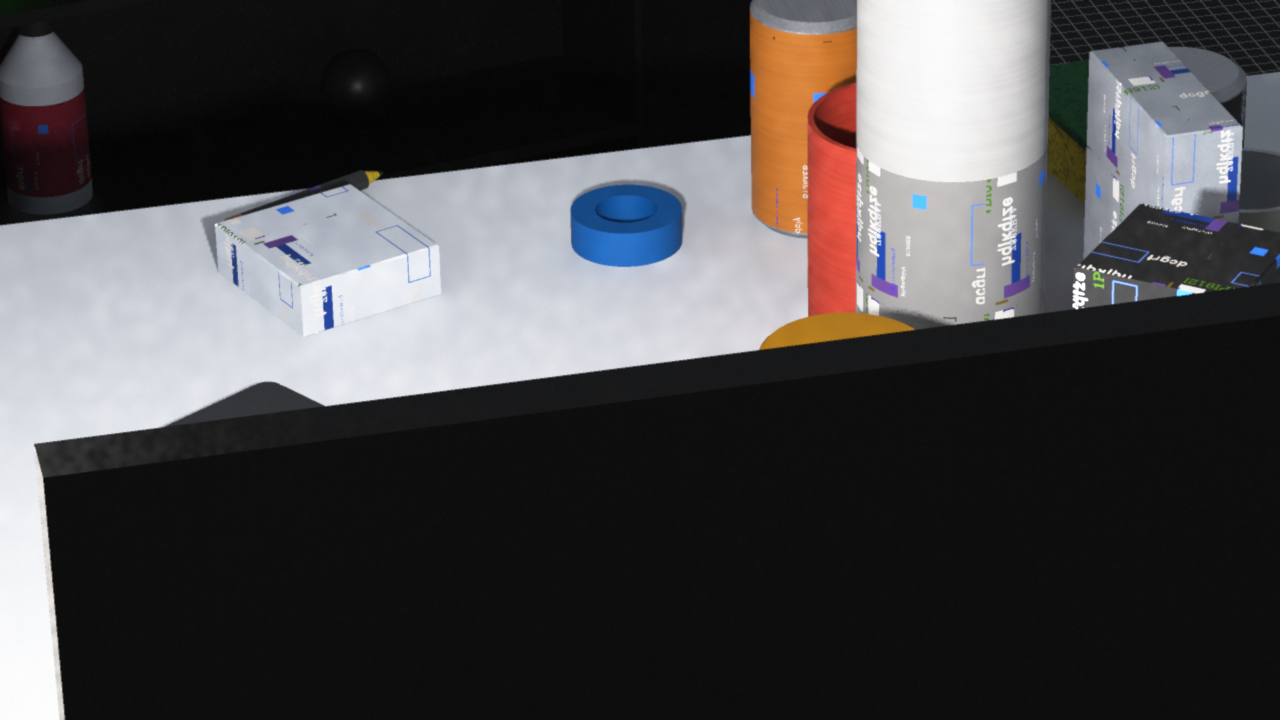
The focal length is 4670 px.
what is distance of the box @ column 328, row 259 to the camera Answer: about 2.34 m
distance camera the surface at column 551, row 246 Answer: about 2.41 m
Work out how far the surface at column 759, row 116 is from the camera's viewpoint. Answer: about 2.40 m
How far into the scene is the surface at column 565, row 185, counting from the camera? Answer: about 2.48 m
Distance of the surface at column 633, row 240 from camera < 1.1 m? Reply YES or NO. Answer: NO
